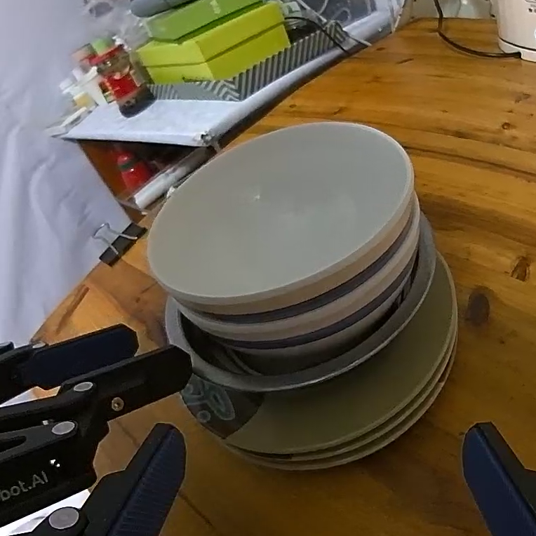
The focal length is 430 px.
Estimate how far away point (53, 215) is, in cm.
98.7
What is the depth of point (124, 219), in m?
1.16
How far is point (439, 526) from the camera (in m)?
0.16
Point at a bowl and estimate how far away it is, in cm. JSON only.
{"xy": [292, 211], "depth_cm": 18.0}
